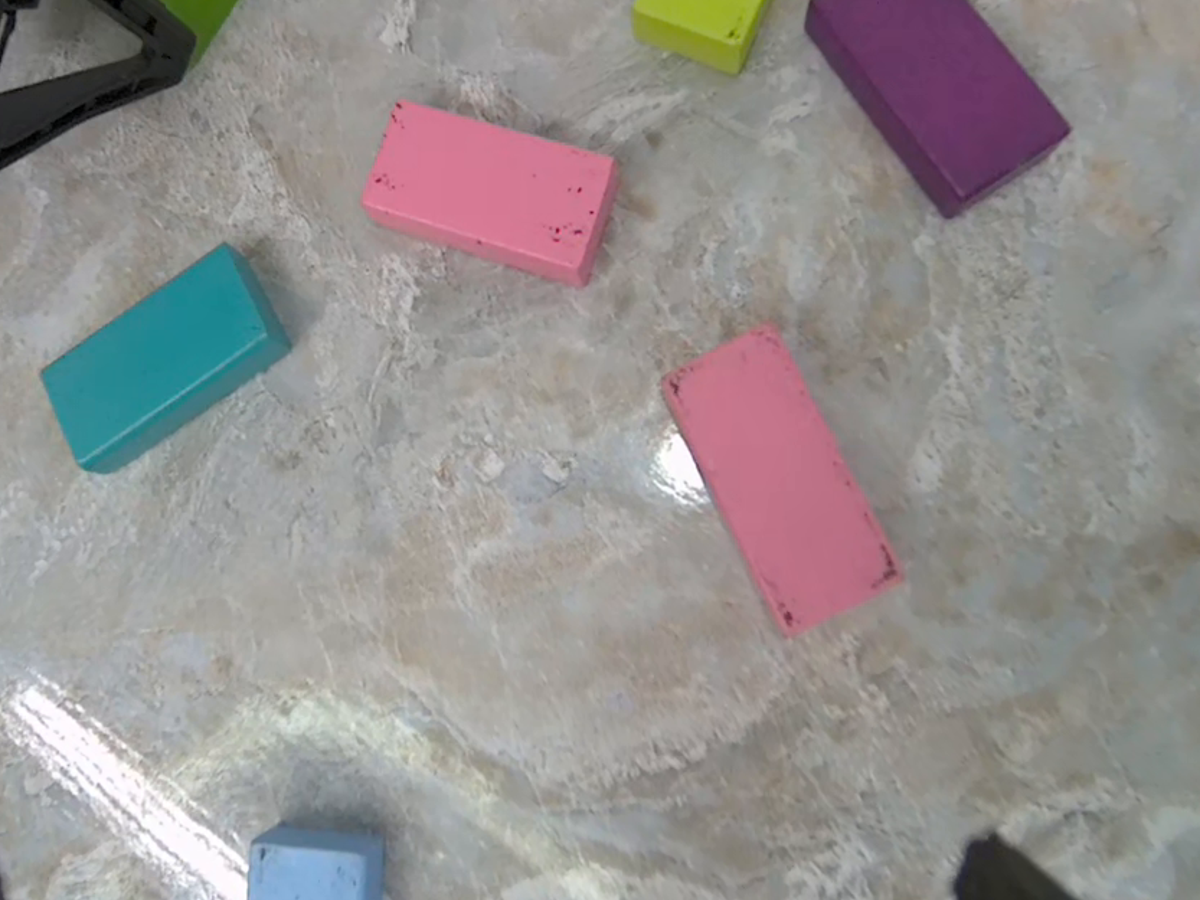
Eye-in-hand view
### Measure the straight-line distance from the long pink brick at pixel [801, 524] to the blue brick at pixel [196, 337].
About 15.5 centimetres apart.

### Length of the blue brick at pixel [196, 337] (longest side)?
Roughly 6.2 centimetres.

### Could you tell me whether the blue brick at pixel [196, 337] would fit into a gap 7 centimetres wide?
Yes.

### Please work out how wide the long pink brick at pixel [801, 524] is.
It measures about 2.9 centimetres.

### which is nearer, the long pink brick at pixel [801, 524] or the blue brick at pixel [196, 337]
I'd say the long pink brick.

